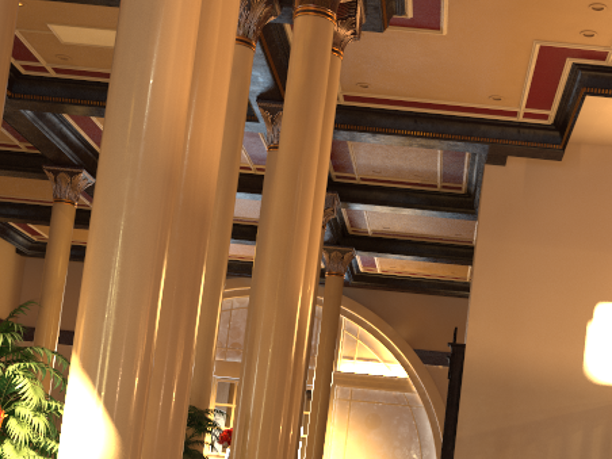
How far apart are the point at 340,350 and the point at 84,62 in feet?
43.0

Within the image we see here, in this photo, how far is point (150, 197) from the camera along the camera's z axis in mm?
5297

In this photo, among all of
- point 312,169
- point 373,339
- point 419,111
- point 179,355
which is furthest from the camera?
point 373,339

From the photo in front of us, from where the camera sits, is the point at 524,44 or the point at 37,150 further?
the point at 37,150

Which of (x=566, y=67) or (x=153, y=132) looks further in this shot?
(x=566, y=67)

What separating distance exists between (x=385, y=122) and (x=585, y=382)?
436 cm

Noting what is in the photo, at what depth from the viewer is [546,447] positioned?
15239mm

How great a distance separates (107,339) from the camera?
5.14m

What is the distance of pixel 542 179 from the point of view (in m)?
16.1

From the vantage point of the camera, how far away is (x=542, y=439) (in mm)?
15270

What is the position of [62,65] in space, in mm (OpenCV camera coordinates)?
(-2981, -1973, 15475)

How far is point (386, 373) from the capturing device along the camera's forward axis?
2676 centimetres

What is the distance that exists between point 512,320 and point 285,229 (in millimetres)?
6412

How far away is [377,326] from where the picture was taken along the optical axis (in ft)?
88.1

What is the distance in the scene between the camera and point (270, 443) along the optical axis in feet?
32.0

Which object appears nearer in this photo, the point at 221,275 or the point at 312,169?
the point at 312,169

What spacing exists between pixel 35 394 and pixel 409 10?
7.48 m

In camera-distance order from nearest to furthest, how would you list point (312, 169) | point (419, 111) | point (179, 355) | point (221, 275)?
point (179, 355)
point (312, 169)
point (221, 275)
point (419, 111)

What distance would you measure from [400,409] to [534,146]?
12439 mm

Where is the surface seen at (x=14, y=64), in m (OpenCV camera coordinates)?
(-3.59, -1.99, 15.59)

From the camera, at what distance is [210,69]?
628 centimetres

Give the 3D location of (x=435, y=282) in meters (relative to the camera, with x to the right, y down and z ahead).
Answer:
(2.94, 1.18, 26.42)

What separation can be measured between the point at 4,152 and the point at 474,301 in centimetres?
845
